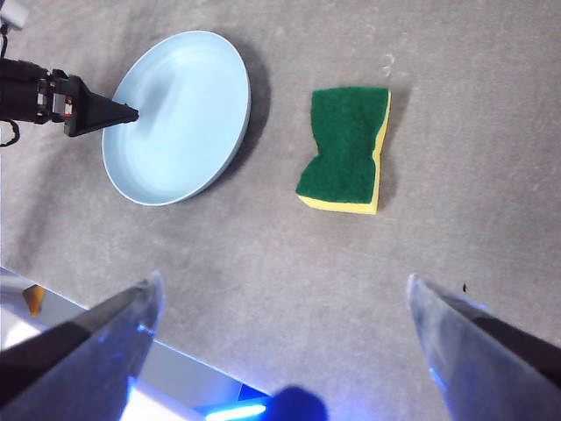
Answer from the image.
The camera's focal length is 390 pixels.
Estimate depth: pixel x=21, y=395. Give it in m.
Roughly 0.067m from the viewpoint.
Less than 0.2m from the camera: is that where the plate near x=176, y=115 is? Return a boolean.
false
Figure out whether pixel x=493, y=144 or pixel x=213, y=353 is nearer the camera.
Going with pixel x=493, y=144.
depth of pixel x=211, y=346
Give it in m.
Close to 0.375m.
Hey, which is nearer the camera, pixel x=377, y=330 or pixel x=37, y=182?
Pixel x=377, y=330 sits closer.
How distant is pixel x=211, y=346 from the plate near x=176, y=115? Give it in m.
I get 0.256m.
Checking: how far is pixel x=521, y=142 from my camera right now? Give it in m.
Looks like 0.296m.
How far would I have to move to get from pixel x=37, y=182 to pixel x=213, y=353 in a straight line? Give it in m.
~0.373m
